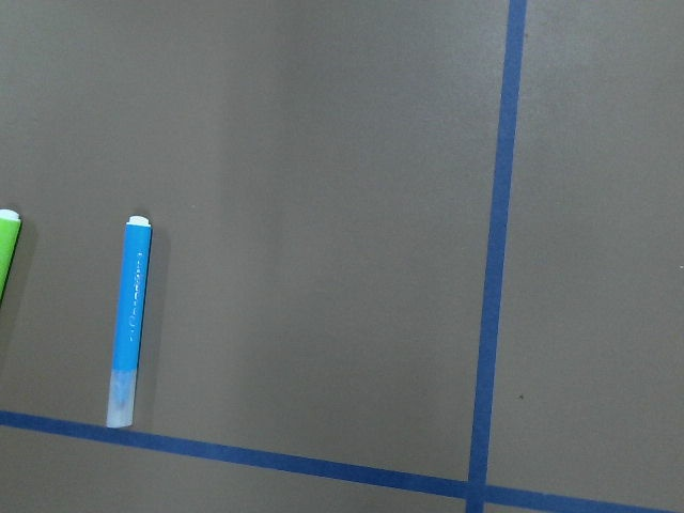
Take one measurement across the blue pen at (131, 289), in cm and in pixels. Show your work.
Real span: about 13.6 cm
Edges: (118, 426), (139, 216)
Span in the image = sqrt((139 - 118)^2 + (426 - 216)^2) = 211 px
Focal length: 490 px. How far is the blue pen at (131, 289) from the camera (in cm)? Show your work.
Depth = focal length * real span / span in the image = 490 * 13.6 / 211 = 31.6 cm
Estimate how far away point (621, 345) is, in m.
0.278
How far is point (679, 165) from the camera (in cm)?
28.1
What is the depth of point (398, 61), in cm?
31.1
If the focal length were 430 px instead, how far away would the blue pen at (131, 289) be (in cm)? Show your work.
Depth = focal length * real span / span in the image = 430 * 13.6 / 211 = 27.7 cm
